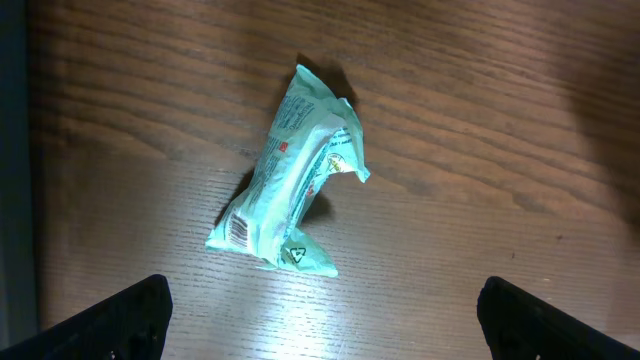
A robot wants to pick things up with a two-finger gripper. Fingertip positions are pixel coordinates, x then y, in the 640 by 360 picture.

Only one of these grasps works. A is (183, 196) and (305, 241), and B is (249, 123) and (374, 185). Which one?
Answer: B

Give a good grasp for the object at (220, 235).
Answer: [[238, 156], [329, 202]]

